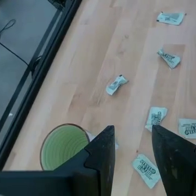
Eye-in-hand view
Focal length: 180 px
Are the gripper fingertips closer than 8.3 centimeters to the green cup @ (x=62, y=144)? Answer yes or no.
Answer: No.
